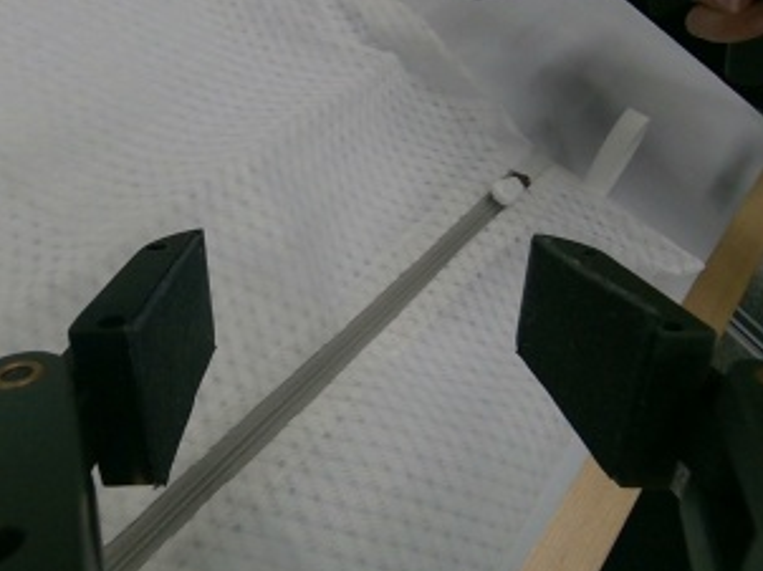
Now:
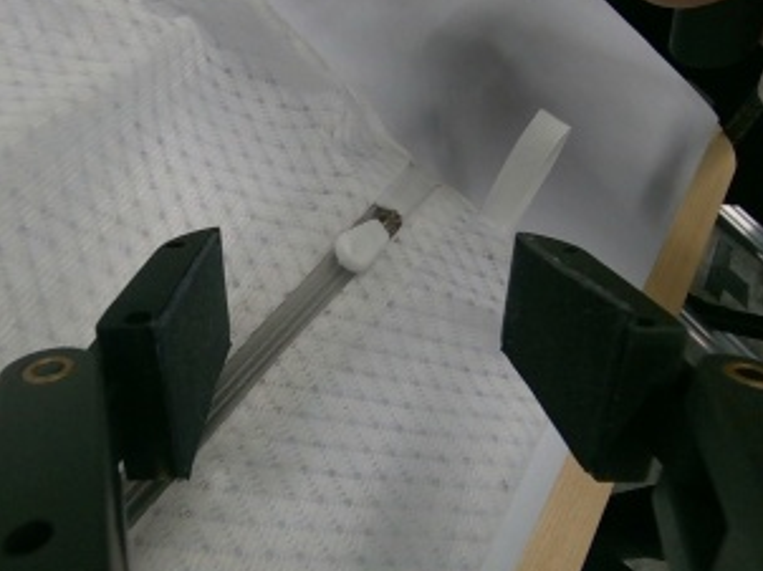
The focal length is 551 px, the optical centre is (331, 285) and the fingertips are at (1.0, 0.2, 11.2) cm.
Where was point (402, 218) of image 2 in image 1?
[531, 179]
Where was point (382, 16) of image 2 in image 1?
[509, 54]
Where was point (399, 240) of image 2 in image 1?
[531, 192]
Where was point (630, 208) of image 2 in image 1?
[698, 196]
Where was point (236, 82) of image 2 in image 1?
[419, 92]
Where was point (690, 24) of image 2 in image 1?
[740, 53]
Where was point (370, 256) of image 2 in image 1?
[513, 197]
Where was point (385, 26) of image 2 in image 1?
[511, 61]
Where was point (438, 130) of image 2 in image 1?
[550, 131]
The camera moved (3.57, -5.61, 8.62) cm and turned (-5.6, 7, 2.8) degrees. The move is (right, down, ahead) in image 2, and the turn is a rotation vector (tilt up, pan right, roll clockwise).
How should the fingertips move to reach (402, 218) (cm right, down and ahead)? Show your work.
In image 1: (531, 179)
Lens distortion: small
With the camera's turn undone = (531, 179) rotated by (5.6, -7, -2.8) degrees = (455, 119)
Parallax in y = 119 - 218 = -99 px
Pixels from centre = 119 - 285 = -166 px
Depth = (focal length × move down - pixels from centre × move ahead) / parallax = (551 × (-5.61) - (-166) × 8.62) / (-99) = (-3091.11 - (-1430.92)) / (-99) = -1660.19 / (-99) = 16.8 cm
Right of the camera = (x - centre x) × depth / focal length = (402 - 331) × 16.8 / 551 = 2.2 cm
Down from the camera = (y - centre y) × depth / focal length = (218 - 285) × 16.8 / 551 = -2.0 cm
Offset = (right, down, depth) - fingertips = (2.2, -2.0, 16.8) - (1.0, 0.2, 11.2) = (1.2, -2.2, 5.6) cm
Between the fingers? no
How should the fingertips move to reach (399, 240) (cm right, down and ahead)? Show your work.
In image 1: (531, 192)
Lens distortion: small
With the camera's turn undone = (531, 192) rotated by (5.6, -7, -2.8) degrees = (455, 132)
Parallax in y = 132 - 240 = -108 px
Pixels from centre = 132 - 285 = -153 px
Depth = (focal length × move down - pixels from centre × move ahead) / parallax = (551 × (-5.61) - (-153) × 8.62) / (-108) = (-3091.11 - (-1318.86)) / (-108) = -1772.25 / (-108) = 16.4 cm
Right of the camera = (x - centre x) × depth / focal length = (399 - 331) × 16.4 / 551 = 2.0 cm
Down from the camera = (y - centre y) × depth / focal length = (240 - 285) × 16.4 / 551 = -1.3 cm
Offset = (right, down, depth) - fingertips = (2.0, -1.3, 16.4) - (1.0, 0.2, 11.2) = (1.0, -1.5, 5.2) cm
Between the fingers? no
